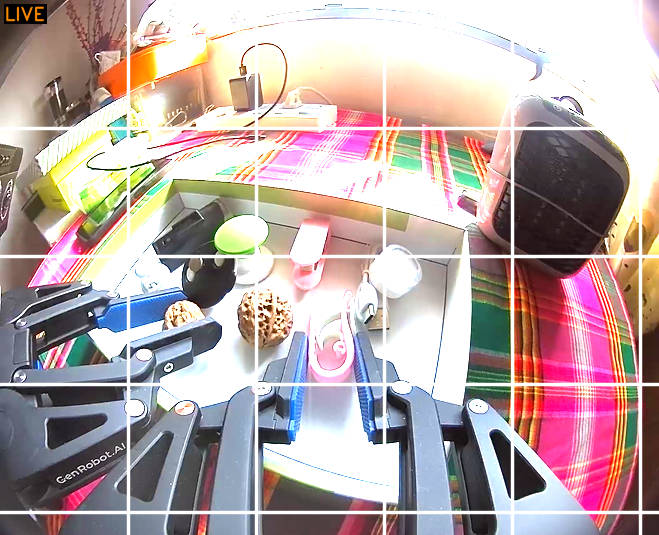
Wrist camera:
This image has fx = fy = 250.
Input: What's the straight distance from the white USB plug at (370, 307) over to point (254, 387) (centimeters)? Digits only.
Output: 6.9
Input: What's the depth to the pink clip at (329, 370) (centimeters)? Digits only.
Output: 11.5
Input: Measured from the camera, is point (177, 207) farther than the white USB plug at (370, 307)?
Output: yes
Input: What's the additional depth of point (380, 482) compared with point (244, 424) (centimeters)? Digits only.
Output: 2.5
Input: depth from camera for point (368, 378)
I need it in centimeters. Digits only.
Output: 8.4
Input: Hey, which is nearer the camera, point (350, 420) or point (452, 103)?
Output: point (350, 420)
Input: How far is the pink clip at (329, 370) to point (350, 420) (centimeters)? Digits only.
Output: 2.7
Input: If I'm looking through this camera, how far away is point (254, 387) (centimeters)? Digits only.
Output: 8.0
